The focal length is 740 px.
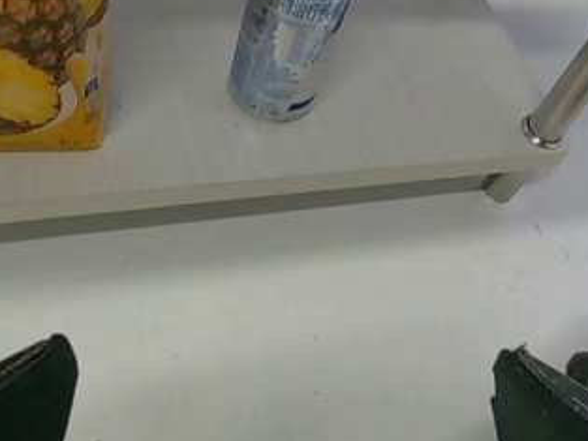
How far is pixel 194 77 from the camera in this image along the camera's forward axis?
44.7 centimetres

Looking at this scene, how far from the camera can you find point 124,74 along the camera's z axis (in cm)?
43.4

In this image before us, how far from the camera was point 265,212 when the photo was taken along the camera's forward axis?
483 mm

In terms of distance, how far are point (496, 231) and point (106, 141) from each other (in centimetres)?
28.1

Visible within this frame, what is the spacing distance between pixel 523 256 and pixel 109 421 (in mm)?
305

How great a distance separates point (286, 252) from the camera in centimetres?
46.9

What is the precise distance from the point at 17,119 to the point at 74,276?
0.103 metres

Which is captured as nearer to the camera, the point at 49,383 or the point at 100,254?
the point at 49,383

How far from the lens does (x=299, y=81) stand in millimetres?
419

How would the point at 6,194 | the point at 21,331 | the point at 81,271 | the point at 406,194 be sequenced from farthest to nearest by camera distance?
the point at 406,194 → the point at 81,271 → the point at 21,331 → the point at 6,194

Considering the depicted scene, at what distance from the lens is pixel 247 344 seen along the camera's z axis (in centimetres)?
42.5

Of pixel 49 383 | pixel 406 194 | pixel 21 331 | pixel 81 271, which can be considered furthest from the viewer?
pixel 406 194

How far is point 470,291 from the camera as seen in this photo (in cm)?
48.9

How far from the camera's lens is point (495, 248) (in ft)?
1.696

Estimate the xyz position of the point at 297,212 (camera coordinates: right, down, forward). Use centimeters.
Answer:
(0.3, -0.4, 49.0)

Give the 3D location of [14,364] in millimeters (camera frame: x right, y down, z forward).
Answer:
(-49, 25, 127)

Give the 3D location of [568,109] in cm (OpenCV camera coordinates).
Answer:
(17.5, -7.0, 47.1)

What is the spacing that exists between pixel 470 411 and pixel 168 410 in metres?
0.181

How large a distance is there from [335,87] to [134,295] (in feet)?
0.594

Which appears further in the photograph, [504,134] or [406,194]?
[406,194]

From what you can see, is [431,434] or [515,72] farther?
[515,72]

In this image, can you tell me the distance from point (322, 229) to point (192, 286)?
99 millimetres

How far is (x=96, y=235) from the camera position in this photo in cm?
44.1
